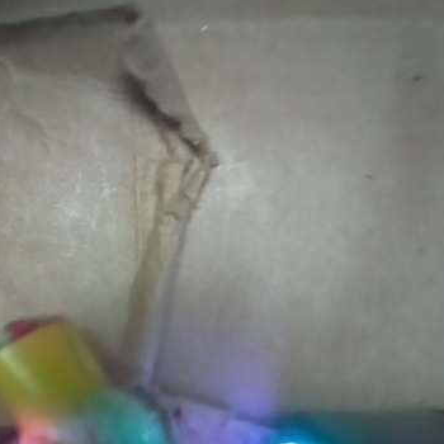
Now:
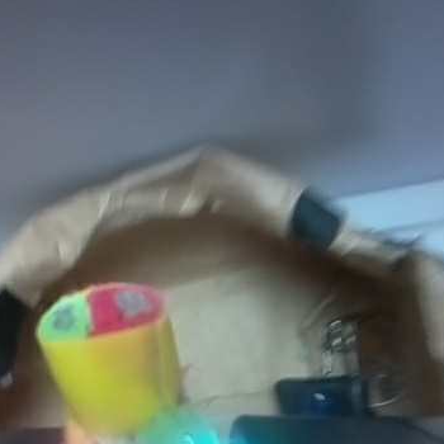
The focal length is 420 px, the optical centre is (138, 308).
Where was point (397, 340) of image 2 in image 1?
out of view
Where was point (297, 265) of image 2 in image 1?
out of view
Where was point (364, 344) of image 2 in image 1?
out of view
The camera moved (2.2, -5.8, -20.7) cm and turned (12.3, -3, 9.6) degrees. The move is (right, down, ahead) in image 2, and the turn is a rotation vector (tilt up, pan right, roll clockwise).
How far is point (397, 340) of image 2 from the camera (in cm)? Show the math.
Same point in image 1: out of view, so can't triangulate
Depth ≈ 24.7 cm
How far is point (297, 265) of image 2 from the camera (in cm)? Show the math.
Same point in image 1: out of view, so can't triangulate
Depth ≈ 26.5 cm
